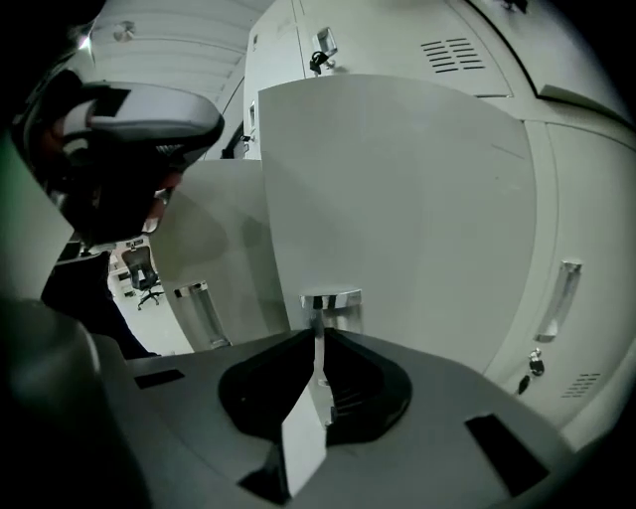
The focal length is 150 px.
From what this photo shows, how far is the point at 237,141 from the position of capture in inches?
84.24

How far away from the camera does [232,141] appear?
2.15m

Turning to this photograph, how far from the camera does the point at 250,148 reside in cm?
36.3
